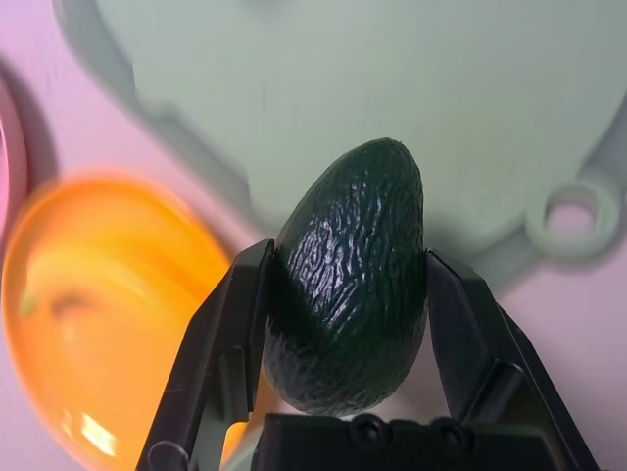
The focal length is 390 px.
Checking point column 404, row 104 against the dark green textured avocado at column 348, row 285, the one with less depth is the dark green textured avocado at column 348, row 285.
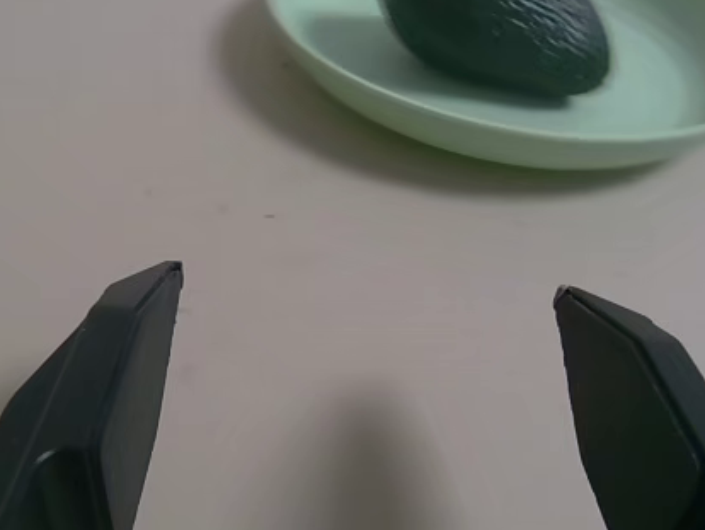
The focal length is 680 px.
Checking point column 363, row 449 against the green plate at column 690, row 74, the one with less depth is point column 363, row 449.
